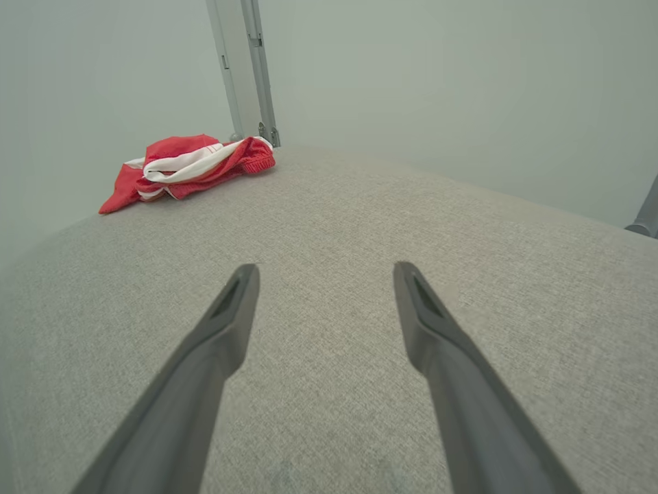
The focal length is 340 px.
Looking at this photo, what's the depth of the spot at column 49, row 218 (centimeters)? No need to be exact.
Estimated at 71 centimeters.
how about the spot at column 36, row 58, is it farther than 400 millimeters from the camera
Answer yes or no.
yes
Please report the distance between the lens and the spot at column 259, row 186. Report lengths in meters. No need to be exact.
Its depth is about 0.43 meters.
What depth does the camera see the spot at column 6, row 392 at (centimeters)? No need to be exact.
Close to 21 centimeters.
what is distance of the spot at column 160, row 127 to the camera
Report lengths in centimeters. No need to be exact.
The depth is 81 centimeters.
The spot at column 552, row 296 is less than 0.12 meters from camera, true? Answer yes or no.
no
